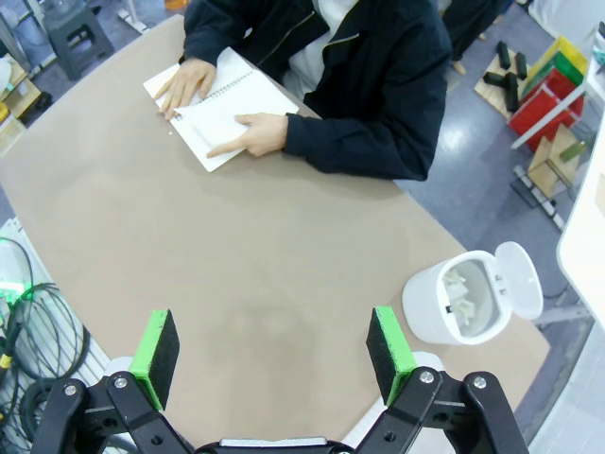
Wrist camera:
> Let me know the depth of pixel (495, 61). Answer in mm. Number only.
2009
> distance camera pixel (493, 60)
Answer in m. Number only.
2.019
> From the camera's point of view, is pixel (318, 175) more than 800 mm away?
No.
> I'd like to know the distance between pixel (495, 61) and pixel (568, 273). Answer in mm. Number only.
2076
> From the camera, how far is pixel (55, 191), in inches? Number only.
22.2
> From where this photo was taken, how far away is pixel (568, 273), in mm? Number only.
647
